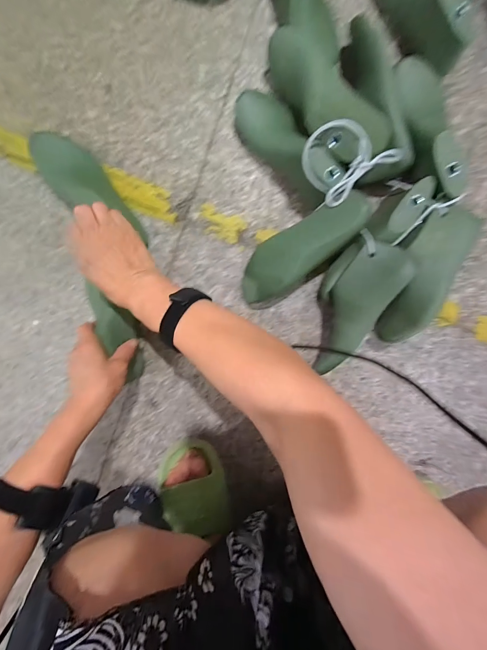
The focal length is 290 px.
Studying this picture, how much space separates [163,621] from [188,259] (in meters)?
0.391

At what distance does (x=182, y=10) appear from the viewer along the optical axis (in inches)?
16.10

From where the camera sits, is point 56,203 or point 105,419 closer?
point 56,203

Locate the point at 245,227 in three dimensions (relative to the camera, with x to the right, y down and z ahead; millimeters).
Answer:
(3, -148, 444)

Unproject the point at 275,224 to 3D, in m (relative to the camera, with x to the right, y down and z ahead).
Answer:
(0.048, -0.153, 0.444)

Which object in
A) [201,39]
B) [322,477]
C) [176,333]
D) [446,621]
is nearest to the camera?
[446,621]

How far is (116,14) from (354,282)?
1.646 feet

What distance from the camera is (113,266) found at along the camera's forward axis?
0.324m

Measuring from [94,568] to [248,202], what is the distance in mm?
434

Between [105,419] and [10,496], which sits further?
[105,419]

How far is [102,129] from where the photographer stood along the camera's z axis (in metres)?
0.426

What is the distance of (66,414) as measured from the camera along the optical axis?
31.7 centimetres

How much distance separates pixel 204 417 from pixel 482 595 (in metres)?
0.399

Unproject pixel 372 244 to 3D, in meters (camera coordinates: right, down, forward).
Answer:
(0.167, -0.103, 0.377)

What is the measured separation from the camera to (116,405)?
0.475 metres

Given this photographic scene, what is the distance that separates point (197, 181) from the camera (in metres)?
0.435

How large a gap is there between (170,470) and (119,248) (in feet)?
1.157

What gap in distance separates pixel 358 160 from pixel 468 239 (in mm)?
183

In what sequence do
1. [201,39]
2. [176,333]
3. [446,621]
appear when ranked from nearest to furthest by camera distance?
1. [446,621]
2. [176,333]
3. [201,39]

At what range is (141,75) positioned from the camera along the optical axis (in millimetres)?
415

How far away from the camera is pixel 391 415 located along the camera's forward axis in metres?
0.488

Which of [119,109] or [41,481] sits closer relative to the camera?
[41,481]

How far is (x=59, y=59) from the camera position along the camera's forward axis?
0.415 m
